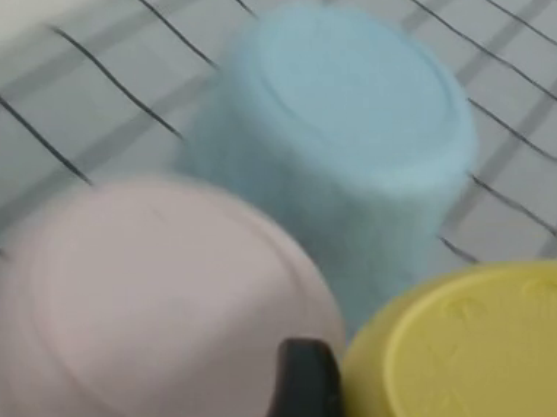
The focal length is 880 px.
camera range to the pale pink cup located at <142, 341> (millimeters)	146
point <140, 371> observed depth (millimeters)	143
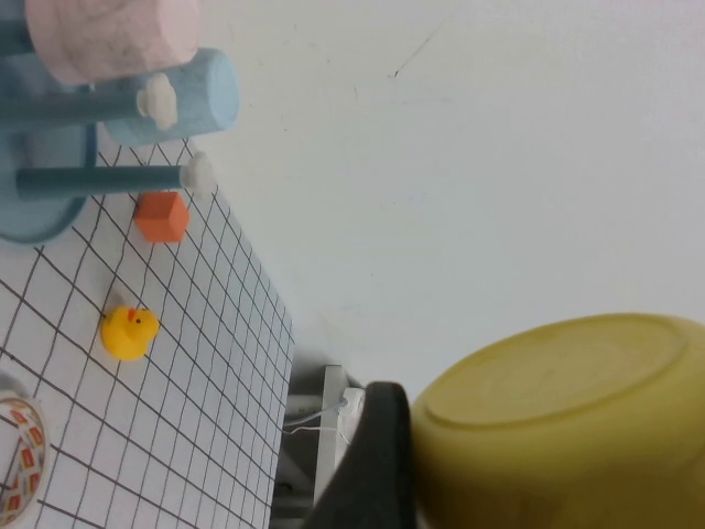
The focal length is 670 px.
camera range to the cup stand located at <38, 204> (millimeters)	511
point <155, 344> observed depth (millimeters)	668
